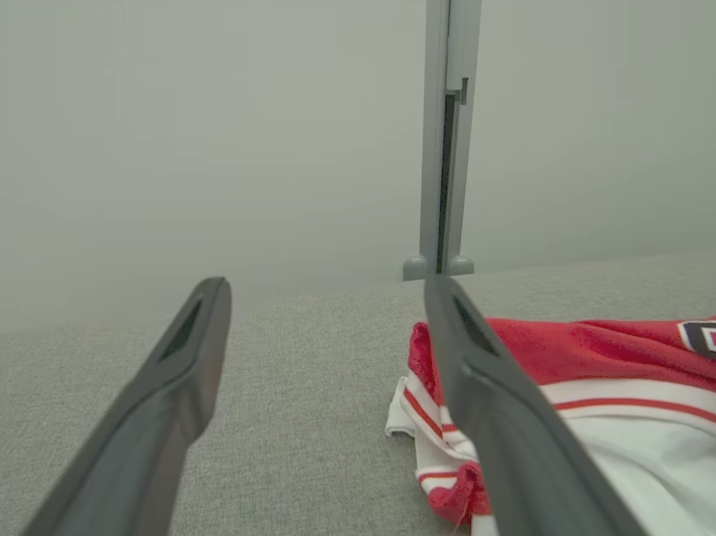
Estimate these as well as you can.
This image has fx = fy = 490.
[request] Give me the depth of pixel [243, 357]. (in centimetres)
[reply] About 34.4 cm
[request] Give me the depth of pixel [690, 482]. (in centimetres)
[reply] About 20.0 cm
[request] Give me the depth of pixel [313, 73]. (in centimetres)
[reply] About 62.8 cm
[request] Give me the depth of pixel [446, 118]. (in centimetres)
[reply] About 68.6 cm
[request] Give me the depth of pixel [34, 117]. (in centimetres)
[reply] About 59.9 cm
